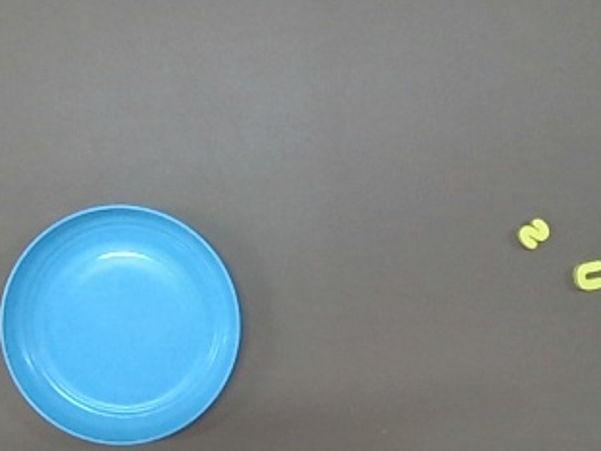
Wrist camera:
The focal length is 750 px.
**Quick one: depth of pixel (210, 64) (cm)? Number only.**
62.9

**Point to a blue plate, then give the depth in cm.**
(118, 324), 61.5 centimeters

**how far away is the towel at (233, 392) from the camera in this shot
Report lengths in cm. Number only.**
Can't see any towel

